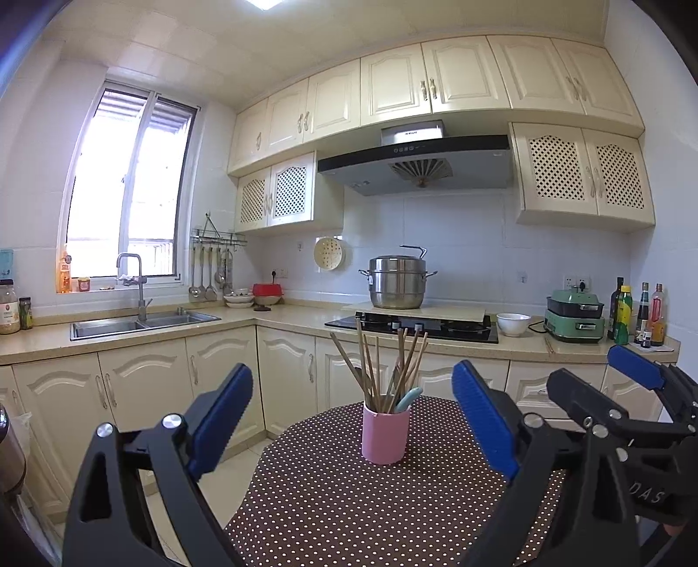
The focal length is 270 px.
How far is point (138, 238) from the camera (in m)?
1.24
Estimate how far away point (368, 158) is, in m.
1.07
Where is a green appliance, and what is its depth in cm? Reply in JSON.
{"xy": [573, 315], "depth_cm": 74.3}
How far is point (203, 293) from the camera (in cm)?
157.6
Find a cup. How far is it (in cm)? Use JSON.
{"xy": [384, 438], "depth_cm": 38.9}
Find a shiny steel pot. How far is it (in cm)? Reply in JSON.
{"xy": [396, 278], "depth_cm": 118.5}
